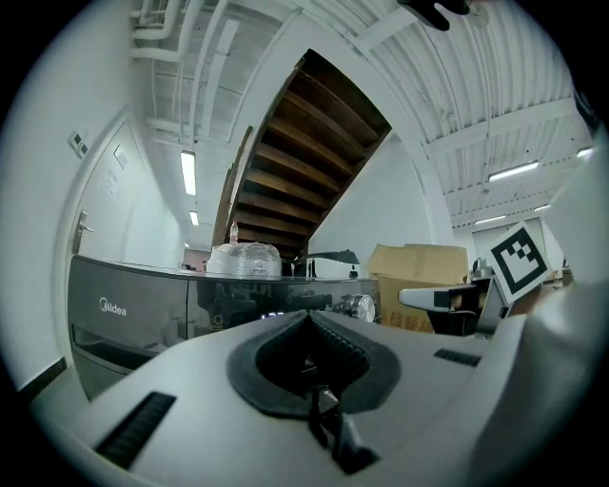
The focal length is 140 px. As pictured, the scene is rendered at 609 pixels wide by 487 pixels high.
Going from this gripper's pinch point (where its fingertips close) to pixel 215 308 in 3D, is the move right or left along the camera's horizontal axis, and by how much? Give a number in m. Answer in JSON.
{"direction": "left", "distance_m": 0.105}

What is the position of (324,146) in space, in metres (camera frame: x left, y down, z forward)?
(-0.219, -1.036, 1.364)

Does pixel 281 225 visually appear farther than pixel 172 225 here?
No

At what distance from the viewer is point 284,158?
4.298 feet

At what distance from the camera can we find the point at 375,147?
1.401 metres

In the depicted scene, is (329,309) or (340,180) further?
(340,180)

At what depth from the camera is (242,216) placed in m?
1.645

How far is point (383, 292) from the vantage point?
0.706 meters

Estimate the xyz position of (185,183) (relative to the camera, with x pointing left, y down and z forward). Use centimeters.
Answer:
(197.7, -98.2, 187.9)

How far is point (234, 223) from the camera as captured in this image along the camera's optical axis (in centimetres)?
119.0

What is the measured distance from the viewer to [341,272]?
122.9 centimetres

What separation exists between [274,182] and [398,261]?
4.456 feet

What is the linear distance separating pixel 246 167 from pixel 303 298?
1382 millimetres

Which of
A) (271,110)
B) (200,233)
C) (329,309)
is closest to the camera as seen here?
(329,309)

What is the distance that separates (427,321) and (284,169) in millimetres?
1660

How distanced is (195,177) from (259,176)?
140.4cm

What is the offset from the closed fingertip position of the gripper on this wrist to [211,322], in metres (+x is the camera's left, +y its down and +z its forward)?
(0.108, 0.035, 0.018)

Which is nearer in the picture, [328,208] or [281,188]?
[281,188]

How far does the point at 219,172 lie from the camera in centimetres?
200.8

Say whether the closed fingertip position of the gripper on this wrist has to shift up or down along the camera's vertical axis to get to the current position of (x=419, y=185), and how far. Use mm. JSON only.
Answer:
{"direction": "up", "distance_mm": 607}

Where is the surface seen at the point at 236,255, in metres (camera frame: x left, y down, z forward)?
(0.471, 0.095, 0.944)

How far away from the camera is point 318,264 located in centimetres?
132.1

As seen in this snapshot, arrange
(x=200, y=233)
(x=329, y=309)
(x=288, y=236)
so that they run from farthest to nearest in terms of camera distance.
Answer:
(x=200, y=233)
(x=288, y=236)
(x=329, y=309)

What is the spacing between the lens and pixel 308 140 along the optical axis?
124.2cm

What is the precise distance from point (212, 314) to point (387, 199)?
169.9 centimetres

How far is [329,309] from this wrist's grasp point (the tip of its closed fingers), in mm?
126

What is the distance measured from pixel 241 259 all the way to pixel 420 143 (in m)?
2.261
